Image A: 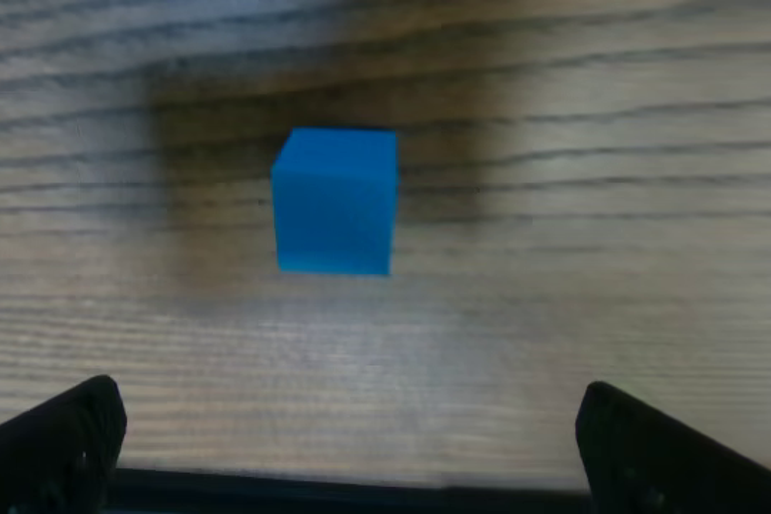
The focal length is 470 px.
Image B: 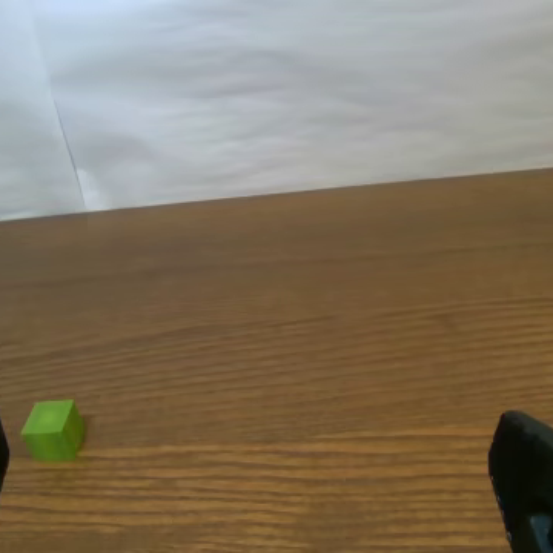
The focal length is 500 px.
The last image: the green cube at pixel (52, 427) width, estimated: 3.9 centimetres
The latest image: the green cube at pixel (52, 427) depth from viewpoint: 31.5 centimetres
